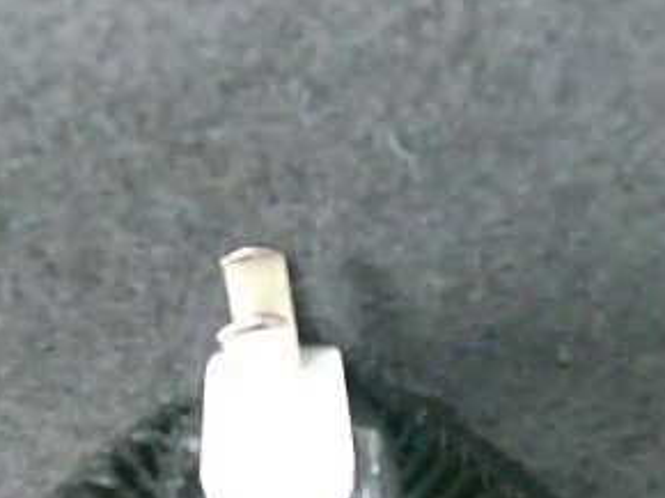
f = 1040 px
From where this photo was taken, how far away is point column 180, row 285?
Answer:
roughly 13.4 centimetres
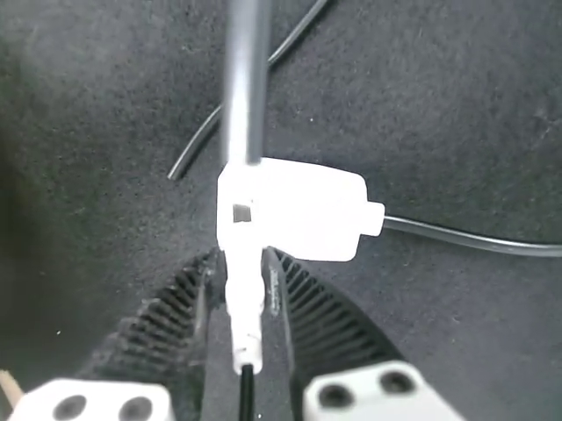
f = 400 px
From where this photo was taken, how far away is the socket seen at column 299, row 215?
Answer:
roughly 13.5 centimetres
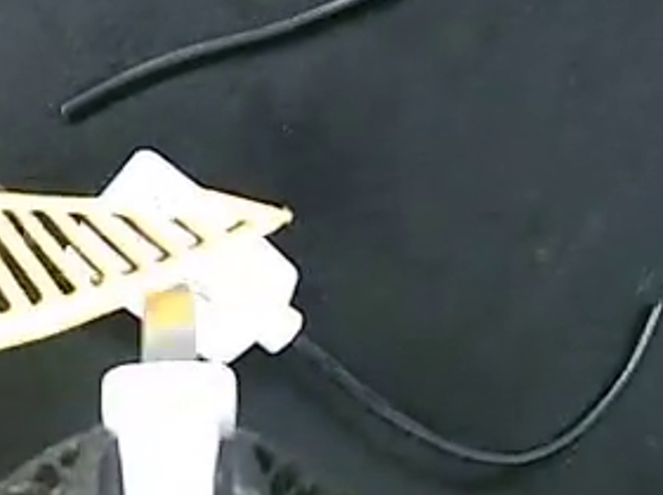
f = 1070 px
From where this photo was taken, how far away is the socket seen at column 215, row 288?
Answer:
roughly 24.4 centimetres
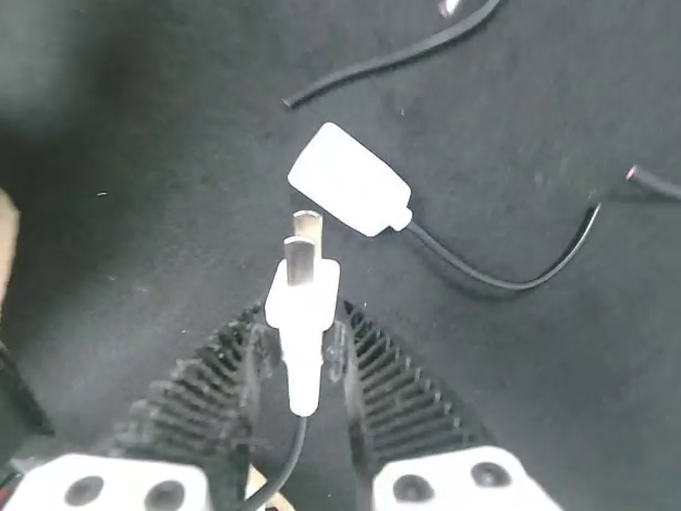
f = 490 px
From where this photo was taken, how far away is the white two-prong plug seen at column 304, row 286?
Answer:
roughly 10.5 centimetres
